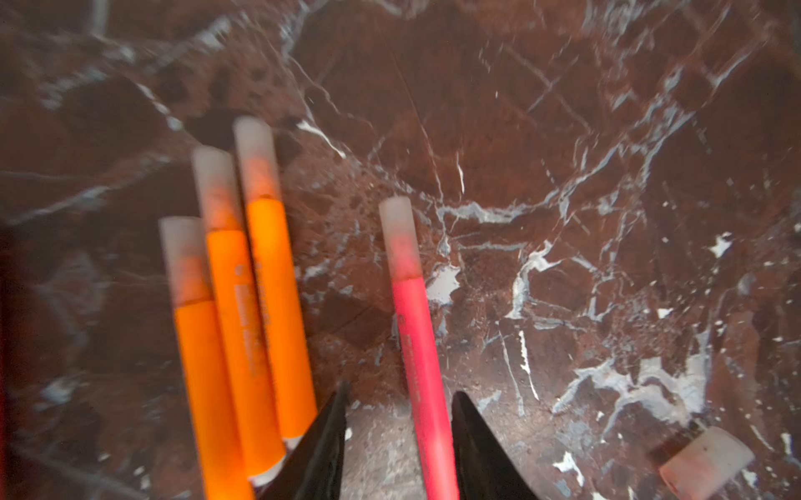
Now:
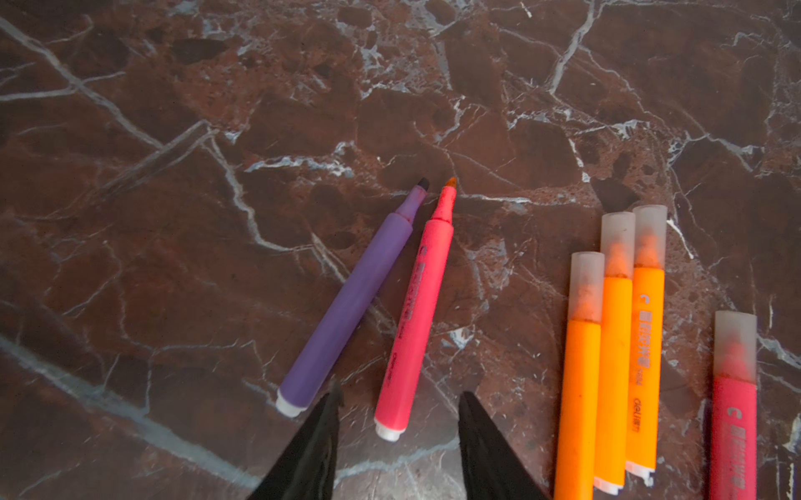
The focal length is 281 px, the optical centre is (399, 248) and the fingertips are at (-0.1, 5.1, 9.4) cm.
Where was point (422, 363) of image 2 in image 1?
[19, 442]
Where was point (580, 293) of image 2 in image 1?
[173, 274]
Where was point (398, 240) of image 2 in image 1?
out of view
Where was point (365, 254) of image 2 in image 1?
out of view
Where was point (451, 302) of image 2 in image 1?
[34, 356]
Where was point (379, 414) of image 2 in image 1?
out of view
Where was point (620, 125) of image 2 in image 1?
[204, 33]
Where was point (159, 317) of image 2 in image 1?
out of view
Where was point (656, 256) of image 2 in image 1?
[257, 184]
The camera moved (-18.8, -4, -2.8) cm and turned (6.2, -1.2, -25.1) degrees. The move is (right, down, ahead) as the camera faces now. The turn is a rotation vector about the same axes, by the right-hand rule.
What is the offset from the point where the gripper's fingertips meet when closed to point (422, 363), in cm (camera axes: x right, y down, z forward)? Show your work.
Match in image 1: (19, 442)
Lens distortion: small
Corrected for the turn = (19, 442) rotated by (-6.2, 1.2, 25.1) degrees = (-35, 294)
Parallax in x = -35 - 422 = -457 px
Pixels from centre = -35 - 399 = -434 px
Depth = (focal length * move right - pixels from centre * move ahead) / parallax = (281 * (-18.8) - (-434) * (-2.8)) / (-457) = (-5282.8 - 1215.2) / (-457) = -6498 / (-457) = 14.2 cm
Right of the camera ≈ 1.2 cm
Down from the camera ≈ 5.4 cm
Offset = (right, down, depth) - fingertips = (1.2, 5.4, 14.2) - (-0.1, 5.1, 9.4) = (1.3, 0.3, 4.8) cm
If I closed now, would that point be between the fingertips? no
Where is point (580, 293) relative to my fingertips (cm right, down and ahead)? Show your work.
Match in image 1: (173, 274)
Lens distortion: small
Corrected for the turn = (173, 274) rotated by (-6.2, 1.2, 25.1) degrees = (187, 207)
Parallax in x = 187 - 580 = -393 px
Pixels from centre = 187 - 399 = -212 px
Depth = (focal length * move right - pixels from centre * move ahead) / parallax = (281 * (-18.8) - (-212) * (-2.8)) / (-393) = (-5282.8 - 593.6) / (-393) = -5876.4 / (-393) = 15.0 cm
Right of the camera ≈ 9.7 cm
Down from the camera ≈ 2.2 cm
Offset = (right, down, depth) - fingertips = (9.7, 2.2, 15.0) - (-0.1, 5.1, 9.4) = (9.8, -2.9, 5.6) cm
If I closed now, would that point be between the fingertips? no
